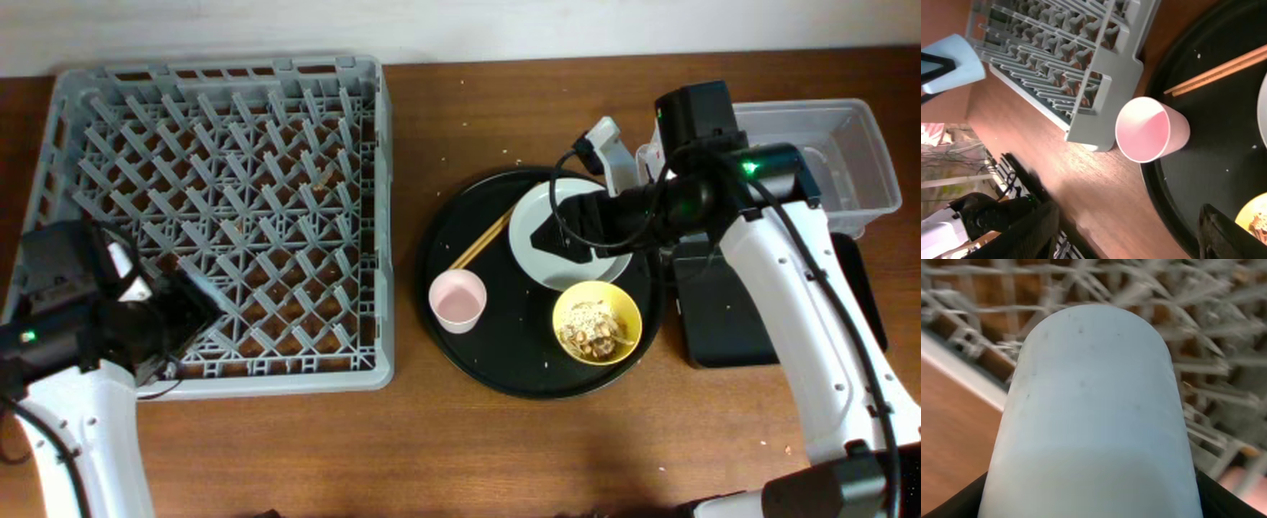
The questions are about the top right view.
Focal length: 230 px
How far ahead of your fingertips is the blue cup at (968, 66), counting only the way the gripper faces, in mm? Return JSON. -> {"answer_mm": 298}
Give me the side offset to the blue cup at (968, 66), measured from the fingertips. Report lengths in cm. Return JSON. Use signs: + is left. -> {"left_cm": 25}
